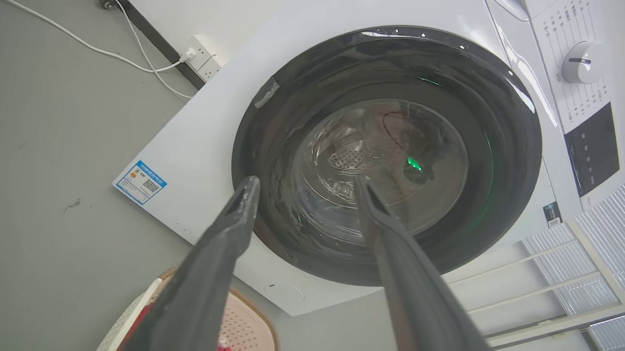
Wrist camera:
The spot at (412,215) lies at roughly 49 cm from the camera.
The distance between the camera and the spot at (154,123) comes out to 74 cm.
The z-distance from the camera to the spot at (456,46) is 29 cm.
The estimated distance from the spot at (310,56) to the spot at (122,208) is 54 cm.
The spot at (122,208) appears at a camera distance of 53 cm.
